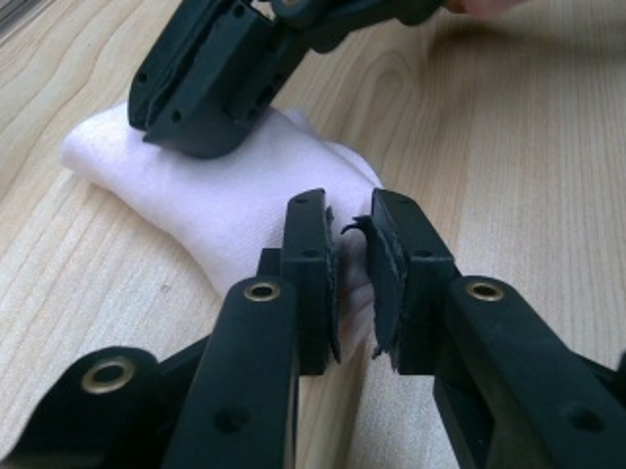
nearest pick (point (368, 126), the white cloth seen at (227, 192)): the white cloth seen at (227, 192)
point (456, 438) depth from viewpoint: 6.9 cm
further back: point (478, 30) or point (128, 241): point (478, 30)
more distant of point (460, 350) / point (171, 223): point (171, 223)
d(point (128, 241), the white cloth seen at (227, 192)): 4.5 cm
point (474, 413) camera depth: 6.6 cm
